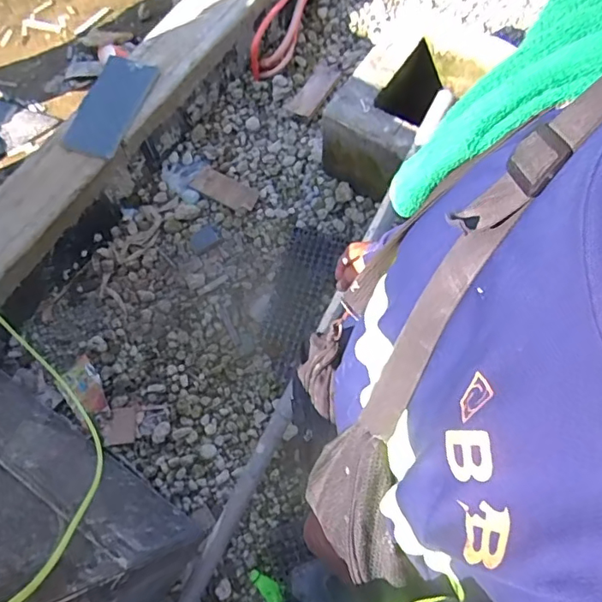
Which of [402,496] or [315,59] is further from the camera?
[315,59]

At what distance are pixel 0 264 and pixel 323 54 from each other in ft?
4.34

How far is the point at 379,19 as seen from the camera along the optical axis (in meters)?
1.97

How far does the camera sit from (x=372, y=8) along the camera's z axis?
6.506ft

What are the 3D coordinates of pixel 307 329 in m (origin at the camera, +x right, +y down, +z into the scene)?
(0.020, 0.083, 1.512)

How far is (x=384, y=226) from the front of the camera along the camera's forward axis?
1318 millimetres

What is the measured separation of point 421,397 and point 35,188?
1.44 metres

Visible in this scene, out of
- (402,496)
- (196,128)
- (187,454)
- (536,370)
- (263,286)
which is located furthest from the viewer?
(196,128)

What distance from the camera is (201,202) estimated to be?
167.2 cm

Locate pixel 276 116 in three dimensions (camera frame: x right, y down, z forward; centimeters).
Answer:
(-8.7, -64.7, 180.1)

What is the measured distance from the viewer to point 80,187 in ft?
4.78

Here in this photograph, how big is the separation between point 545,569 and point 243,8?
1.84 meters

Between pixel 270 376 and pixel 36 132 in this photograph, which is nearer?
pixel 270 376

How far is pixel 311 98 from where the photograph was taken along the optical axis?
181.2 centimetres

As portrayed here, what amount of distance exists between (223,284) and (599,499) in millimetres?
1439

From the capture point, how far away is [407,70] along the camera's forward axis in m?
1.51

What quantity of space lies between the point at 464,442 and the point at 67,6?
2315 millimetres

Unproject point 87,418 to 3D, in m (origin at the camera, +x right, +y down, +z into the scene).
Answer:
(-0.601, 0.331, 1.443)

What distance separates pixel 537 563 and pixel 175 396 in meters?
1.35

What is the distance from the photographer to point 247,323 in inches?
61.04

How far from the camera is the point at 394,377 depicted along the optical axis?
0.36m

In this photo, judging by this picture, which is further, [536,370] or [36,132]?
[36,132]

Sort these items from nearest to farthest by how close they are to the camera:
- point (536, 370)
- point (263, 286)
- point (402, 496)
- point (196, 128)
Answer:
point (536, 370), point (402, 496), point (263, 286), point (196, 128)
